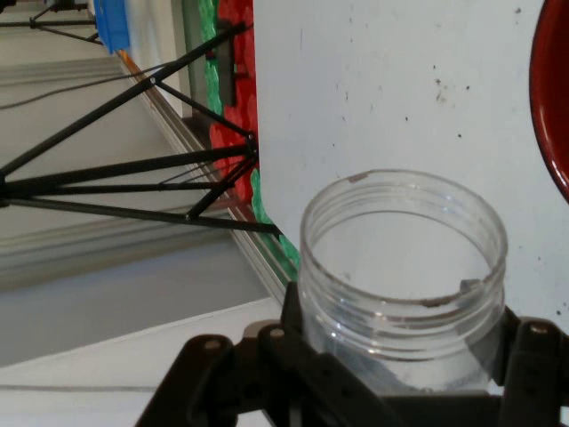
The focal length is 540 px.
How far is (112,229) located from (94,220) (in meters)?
0.054

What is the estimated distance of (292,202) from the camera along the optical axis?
0.736 meters

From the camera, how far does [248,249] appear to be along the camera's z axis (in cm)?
105.0

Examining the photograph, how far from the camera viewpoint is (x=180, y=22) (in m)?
1.203

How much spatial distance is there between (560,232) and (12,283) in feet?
3.176

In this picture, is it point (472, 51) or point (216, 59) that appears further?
point (216, 59)

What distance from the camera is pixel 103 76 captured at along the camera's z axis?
8.443ft

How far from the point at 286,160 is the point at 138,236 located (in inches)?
19.46

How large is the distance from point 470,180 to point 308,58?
0.282 meters

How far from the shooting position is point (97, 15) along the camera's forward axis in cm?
194.3

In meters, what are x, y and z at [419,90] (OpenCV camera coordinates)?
(0.108, -0.100, 0.432)

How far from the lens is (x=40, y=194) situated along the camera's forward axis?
87.2 cm

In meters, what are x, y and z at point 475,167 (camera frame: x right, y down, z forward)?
(0.138, -0.035, 0.389)

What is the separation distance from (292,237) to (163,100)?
1.326 meters

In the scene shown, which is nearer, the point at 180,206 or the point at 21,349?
the point at 21,349

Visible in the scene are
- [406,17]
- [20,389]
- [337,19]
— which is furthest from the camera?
[20,389]

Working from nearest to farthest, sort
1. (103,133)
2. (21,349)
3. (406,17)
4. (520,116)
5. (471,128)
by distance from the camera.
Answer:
(520,116)
(471,128)
(406,17)
(21,349)
(103,133)

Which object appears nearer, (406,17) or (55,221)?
(406,17)

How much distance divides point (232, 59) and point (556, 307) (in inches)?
31.45

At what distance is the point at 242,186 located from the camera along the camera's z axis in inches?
44.30

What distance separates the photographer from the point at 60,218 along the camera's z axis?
1.184m

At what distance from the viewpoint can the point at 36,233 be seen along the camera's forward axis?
104.8cm

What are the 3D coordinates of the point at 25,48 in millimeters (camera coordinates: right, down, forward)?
(-1384, -897, 2909)
